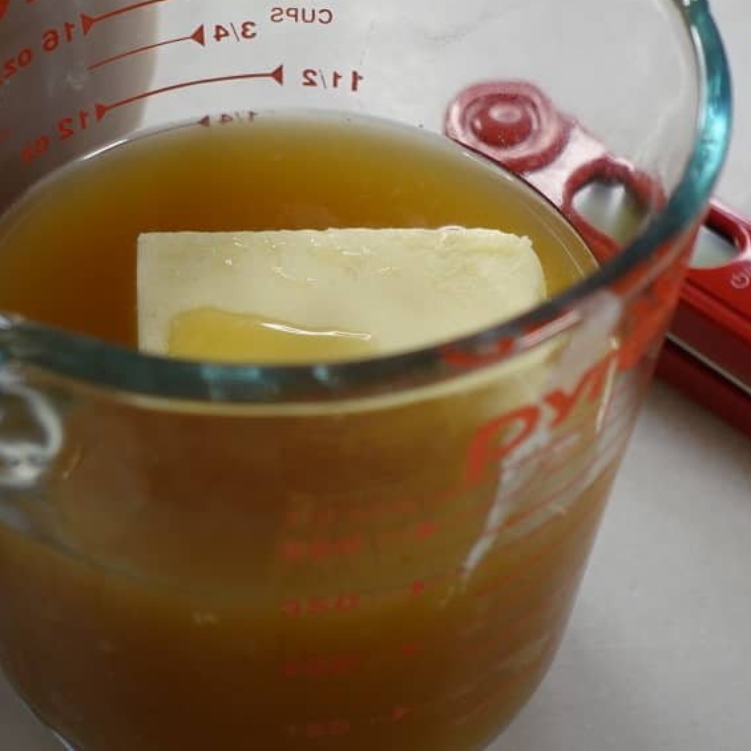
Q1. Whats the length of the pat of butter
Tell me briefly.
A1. 62 mm end to end.

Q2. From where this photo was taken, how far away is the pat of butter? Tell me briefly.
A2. The pat of butter sits about 396 mm away.

